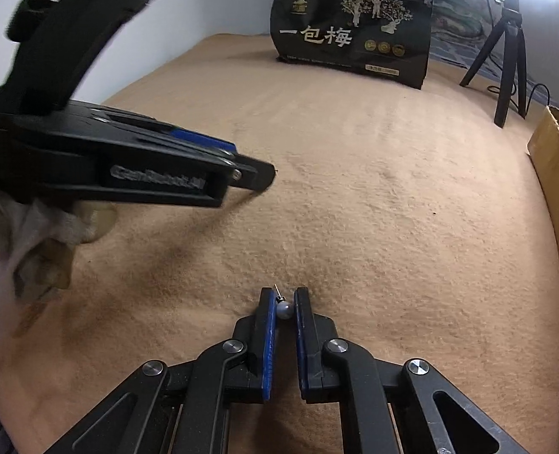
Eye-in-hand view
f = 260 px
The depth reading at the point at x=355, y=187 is 162 mm.
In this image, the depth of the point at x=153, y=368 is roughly 62 mm.
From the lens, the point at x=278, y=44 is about 338 mm away.
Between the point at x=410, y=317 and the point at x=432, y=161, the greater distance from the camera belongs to the point at x=432, y=161.
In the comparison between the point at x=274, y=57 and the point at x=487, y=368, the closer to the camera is the point at x=487, y=368.
